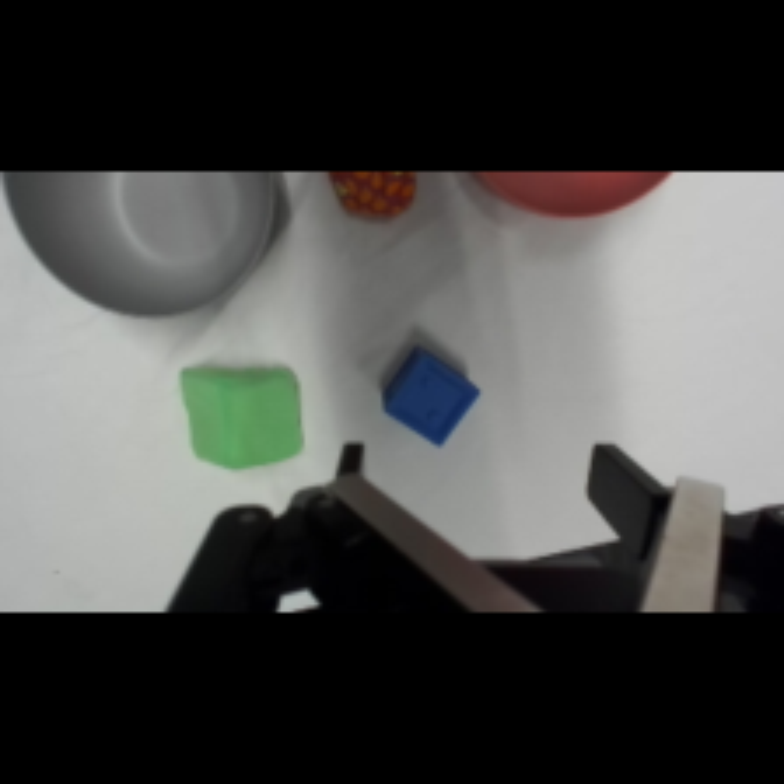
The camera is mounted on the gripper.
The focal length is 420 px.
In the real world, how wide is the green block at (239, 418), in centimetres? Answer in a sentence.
To fit around the green block at (239, 418), the fingers should spread 9.0 centimetres.

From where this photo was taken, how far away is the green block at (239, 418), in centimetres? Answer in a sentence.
From the viewpoint of this photo, the green block at (239, 418) is 33.4 centimetres away.

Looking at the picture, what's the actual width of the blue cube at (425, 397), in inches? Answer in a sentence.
A grasp on the blue cube at (425, 397) requires a jaw opening of about 2.4 inches.

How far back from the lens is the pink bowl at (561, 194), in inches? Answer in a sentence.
The distance from the camera to the pink bowl at (561, 194) is 12.8 inches.

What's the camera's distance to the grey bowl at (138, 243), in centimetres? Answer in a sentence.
The grey bowl at (138, 243) lies at roughly 33.9 centimetres from the camera.

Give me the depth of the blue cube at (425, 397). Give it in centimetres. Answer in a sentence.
The estimated depth of the blue cube at (425, 397) from the camera is 33.2 centimetres.

